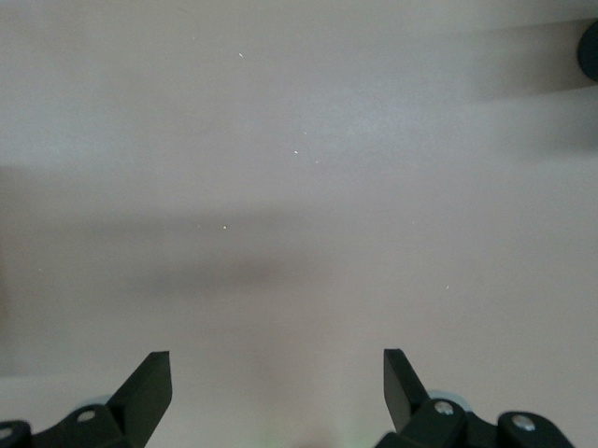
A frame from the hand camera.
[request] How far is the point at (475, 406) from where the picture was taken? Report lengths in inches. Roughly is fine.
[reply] Its depth is about 26 inches.
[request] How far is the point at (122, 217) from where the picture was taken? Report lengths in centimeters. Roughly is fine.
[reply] 61 centimeters, roughly.
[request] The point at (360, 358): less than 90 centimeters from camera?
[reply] Yep
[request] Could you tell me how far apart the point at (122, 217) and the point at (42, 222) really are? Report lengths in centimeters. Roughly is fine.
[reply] Just about 14 centimeters.
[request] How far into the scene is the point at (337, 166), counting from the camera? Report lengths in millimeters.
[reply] The point at (337, 166) sits about 583 millimeters away.
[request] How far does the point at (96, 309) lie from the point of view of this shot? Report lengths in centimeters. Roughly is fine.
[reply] I'd say 65 centimeters.
